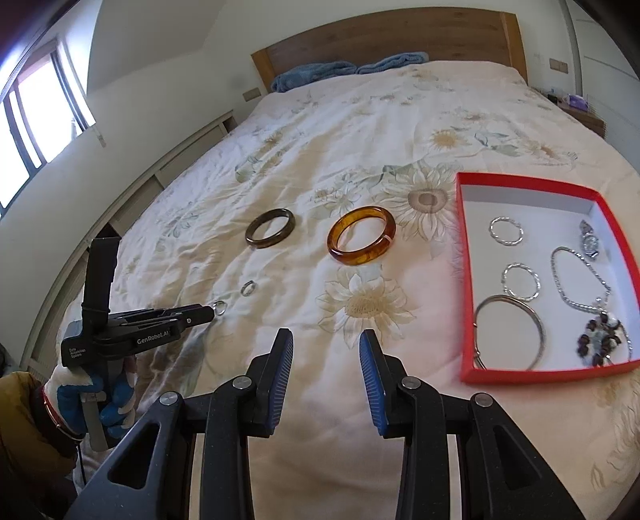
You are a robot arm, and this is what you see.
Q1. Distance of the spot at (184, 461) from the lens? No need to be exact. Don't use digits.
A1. fifty millimetres

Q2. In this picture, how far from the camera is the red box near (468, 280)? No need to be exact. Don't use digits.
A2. one hundred fifty-four millimetres

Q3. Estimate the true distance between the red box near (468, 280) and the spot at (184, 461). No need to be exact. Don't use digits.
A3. one hundred eighty-six millimetres

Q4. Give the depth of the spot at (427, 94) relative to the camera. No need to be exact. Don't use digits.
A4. six hundred sixteen millimetres

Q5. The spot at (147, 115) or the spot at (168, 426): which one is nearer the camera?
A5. the spot at (168, 426)

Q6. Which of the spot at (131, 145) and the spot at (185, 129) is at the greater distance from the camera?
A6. the spot at (185, 129)

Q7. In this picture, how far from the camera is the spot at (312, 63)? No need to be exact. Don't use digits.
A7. one thousand one hundred forty-nine millimetres

